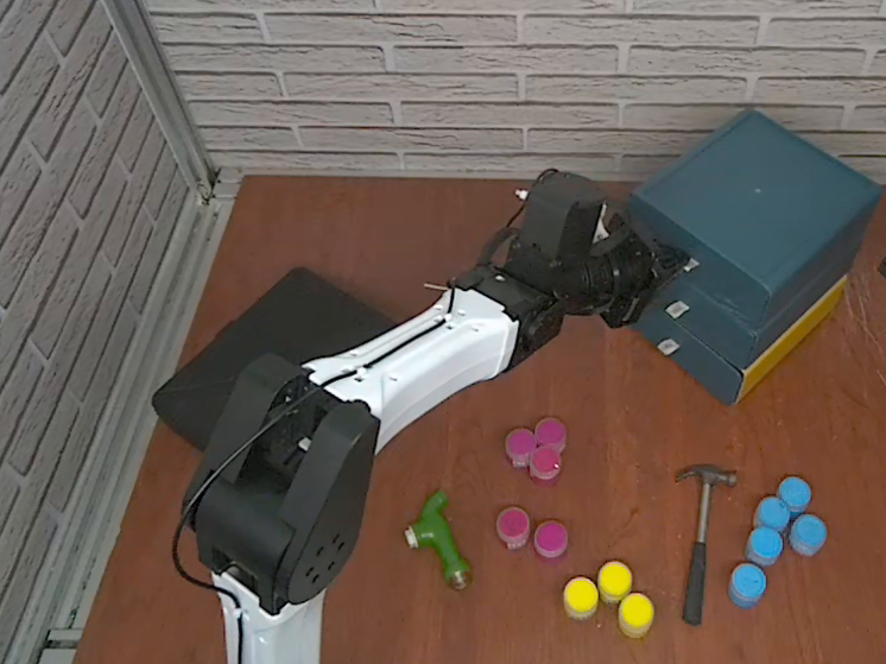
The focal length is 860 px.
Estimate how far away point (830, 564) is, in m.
0.888
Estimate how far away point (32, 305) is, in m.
0.879
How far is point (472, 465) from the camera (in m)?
0.956
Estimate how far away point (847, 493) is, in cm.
94.0
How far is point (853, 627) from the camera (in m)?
0.848
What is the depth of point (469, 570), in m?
0.876
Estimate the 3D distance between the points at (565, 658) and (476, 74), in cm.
71.1
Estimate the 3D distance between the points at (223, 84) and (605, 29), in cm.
51.5
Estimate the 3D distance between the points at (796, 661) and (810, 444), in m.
0.238
